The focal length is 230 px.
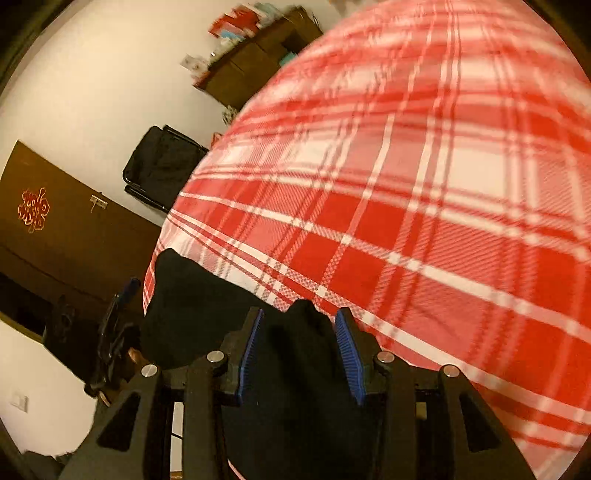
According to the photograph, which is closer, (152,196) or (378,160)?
(378,160)

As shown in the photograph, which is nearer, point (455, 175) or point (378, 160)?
point (455, 175)

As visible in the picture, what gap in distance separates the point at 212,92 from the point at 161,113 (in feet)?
1.53

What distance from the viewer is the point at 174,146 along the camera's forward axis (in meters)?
1.43

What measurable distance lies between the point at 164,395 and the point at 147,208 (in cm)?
201.2

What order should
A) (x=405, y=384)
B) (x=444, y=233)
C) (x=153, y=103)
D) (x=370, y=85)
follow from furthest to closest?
1. (x=153, y=103)
2. (x=370, y=85)
3. (x=444, y=233)
4. (x=405, y=384)

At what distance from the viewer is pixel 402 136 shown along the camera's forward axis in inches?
6.52

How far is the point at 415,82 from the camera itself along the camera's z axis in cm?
17.8

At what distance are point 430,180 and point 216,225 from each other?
0.24 meters

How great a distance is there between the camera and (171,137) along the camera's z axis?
4.645ft

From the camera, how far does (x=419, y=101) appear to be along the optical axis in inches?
6.53

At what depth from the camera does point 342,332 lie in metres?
0.10

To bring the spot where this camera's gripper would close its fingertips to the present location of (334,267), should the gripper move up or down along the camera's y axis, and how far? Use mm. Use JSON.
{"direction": "up", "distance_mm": 27}

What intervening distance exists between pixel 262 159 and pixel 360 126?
13.9 cm

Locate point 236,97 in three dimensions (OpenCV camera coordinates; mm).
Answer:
(-485, -1264, 1461)

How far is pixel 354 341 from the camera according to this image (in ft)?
0.29

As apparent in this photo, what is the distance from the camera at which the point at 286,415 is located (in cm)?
12.0

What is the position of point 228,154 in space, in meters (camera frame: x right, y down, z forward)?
(-0.117, -0.170, 0.349)

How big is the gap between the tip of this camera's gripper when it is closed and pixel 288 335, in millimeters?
27

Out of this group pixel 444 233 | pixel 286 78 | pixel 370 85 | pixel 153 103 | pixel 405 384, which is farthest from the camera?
pixel 153 103

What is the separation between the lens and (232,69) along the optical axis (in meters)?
1.15

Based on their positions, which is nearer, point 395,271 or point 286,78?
point 395,271

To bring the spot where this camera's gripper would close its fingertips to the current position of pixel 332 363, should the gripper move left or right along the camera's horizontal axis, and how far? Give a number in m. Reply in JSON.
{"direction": "right", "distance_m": 0.021}

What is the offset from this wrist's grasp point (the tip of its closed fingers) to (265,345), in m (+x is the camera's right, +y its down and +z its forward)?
(-0.023, 0.027, 0.021)

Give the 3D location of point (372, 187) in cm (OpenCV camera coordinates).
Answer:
(5.9, -5.3, 16.7)

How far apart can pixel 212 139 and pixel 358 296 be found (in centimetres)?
186.5

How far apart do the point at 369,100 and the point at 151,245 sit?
5.955ft
